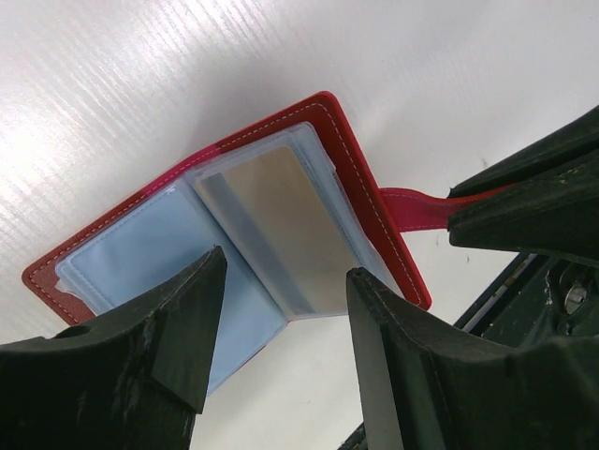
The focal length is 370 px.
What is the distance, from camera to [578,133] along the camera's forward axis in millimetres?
86

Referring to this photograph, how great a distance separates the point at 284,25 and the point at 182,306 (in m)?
0.139

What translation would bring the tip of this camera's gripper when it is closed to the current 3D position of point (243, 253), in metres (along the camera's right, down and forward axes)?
(-0.021, -0.007, 0.024)

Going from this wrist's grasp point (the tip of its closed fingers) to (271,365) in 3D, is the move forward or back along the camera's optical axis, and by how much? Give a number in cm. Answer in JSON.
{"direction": "forward", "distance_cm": 5.9}

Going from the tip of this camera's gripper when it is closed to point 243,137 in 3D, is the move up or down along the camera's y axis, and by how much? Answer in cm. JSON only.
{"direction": "up", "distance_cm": 5.5}

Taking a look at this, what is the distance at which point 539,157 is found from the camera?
9.3 centimetres

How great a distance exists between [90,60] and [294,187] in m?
0.095

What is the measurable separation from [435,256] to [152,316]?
20.2 cm

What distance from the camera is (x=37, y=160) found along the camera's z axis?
141 millimetres

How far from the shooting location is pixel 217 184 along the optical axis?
152mm

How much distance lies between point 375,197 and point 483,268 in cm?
18.4

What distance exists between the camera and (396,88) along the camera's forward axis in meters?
0.205

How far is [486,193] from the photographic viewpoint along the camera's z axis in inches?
4.14

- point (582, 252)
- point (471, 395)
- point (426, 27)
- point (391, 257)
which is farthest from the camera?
point (426, 27)

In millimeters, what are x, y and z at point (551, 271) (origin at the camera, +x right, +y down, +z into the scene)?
(211, 35, 307)

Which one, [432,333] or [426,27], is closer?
[432,333]

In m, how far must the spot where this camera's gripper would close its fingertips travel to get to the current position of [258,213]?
0.028

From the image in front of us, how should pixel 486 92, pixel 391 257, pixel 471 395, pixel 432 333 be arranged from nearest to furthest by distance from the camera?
pixel 471 395 < pixel 432 333 < pixel 391 257 < pixel 486 92

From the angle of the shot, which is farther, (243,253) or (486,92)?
(486,92)

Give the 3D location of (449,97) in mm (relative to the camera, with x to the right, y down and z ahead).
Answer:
(90, -81, 223)

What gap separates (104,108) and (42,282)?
0.076 metres

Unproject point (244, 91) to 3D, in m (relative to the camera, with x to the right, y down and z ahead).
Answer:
(-0.027, -0.064, 0.170)

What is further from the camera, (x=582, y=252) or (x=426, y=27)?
(x=426, y=27)

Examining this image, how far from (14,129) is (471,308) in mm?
292

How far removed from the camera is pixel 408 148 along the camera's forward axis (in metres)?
0.217

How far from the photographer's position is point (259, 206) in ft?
0.487

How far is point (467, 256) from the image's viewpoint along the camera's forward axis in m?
0.261
